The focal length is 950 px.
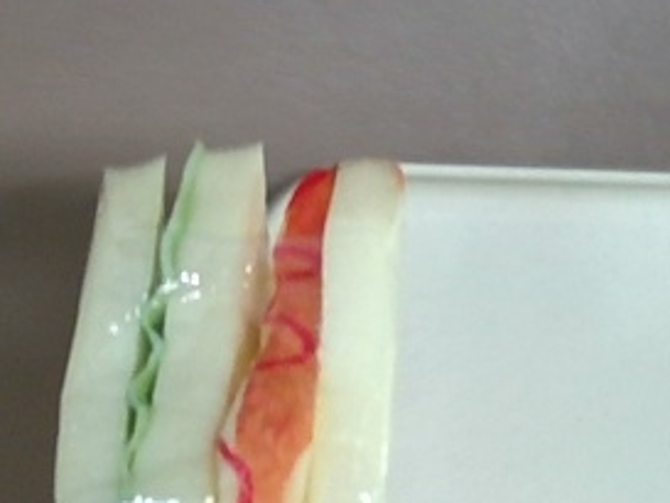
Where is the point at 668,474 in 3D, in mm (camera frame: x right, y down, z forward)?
(102, 68, 287)

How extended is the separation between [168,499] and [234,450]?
1.1 cm

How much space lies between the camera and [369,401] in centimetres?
13.8

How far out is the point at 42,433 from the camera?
259 mm

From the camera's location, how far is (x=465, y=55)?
0.261 m

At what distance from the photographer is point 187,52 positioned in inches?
9.85

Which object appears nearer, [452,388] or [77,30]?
[77,30]

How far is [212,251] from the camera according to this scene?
153 millimetres

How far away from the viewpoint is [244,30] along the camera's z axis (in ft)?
0.825

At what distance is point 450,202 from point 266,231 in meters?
0.115

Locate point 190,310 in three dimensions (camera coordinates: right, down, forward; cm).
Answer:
(-2.2, 0.9, 14.5)

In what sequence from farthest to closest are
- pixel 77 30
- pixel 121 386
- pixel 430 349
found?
pixel 430 349, pixel 77 30, pixel 121 386

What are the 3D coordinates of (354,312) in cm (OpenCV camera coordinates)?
(0.3, 1.0, 14.7)

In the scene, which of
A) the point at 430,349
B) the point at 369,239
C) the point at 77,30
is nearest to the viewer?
the point at 369,239

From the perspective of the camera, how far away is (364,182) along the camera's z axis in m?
0.166

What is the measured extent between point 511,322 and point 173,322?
15.0cm

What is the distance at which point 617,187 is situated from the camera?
0.272 metres

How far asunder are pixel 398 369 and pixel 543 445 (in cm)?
5.1

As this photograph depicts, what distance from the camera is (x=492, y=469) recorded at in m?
0.278

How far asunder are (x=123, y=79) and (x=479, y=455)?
0.476 feet

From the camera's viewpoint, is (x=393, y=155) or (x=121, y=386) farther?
(x=393, y=155)

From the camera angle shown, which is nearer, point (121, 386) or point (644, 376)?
point (121, 386)

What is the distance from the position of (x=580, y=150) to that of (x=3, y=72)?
156 millimetres
